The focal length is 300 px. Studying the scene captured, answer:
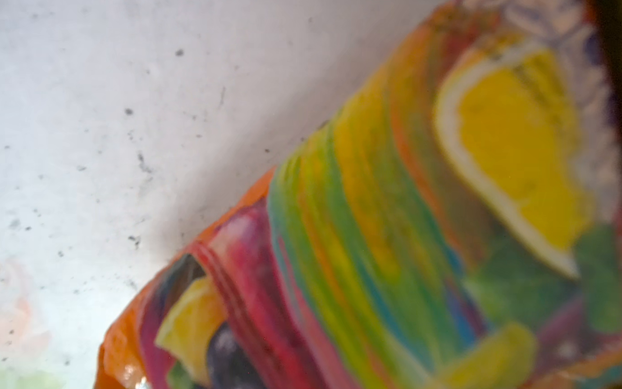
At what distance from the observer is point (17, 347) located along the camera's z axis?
0.10 metres

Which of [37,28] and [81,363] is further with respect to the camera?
[81,363]

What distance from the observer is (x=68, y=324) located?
100mm

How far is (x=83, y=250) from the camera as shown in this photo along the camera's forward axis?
9.4cm

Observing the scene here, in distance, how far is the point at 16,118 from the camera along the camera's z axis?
8.1 centimetres

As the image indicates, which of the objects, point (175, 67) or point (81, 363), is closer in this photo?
point (175, 67)

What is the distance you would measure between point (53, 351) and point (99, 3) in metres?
0.12

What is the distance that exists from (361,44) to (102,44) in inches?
2.92

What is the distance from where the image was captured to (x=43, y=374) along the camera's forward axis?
105 mm

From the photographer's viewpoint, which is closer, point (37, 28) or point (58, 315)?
point (37, 28)

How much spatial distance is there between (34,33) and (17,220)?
0.06 metres

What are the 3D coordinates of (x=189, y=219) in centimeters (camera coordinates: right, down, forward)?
(-4.1, 0.8, 9.5)

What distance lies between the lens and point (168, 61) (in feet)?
0.27

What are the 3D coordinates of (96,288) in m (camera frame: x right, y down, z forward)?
(-0.079, 0.032, 0.098)

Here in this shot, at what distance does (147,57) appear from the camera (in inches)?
3.24

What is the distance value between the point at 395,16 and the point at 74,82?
0.308 feet

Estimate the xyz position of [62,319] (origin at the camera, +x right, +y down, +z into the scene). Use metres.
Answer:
(-0.096, 0.045, 0.100)

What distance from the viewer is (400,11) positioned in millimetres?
88

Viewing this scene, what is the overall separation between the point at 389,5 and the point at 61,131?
0.337 feet

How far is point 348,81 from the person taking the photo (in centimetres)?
9.1
